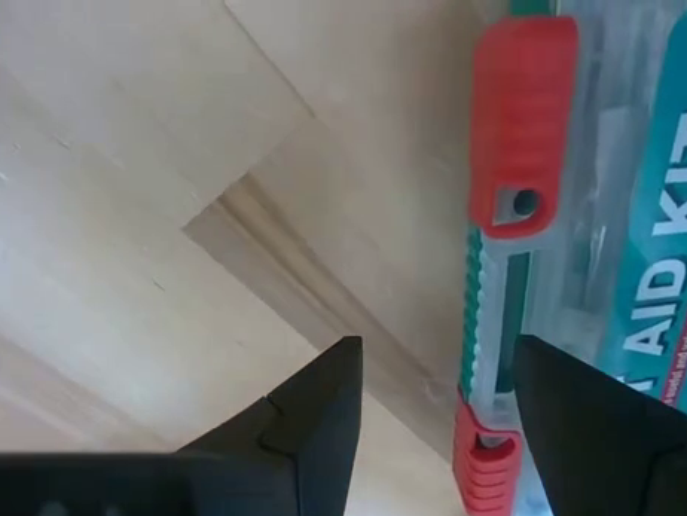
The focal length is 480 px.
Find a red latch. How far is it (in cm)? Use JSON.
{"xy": [525, 57], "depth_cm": 7.7}
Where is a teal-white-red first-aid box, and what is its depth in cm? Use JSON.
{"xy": [666, 244], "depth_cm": 9.7}
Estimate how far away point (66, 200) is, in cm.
11.1
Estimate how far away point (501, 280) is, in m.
0.096
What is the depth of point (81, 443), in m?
0.144
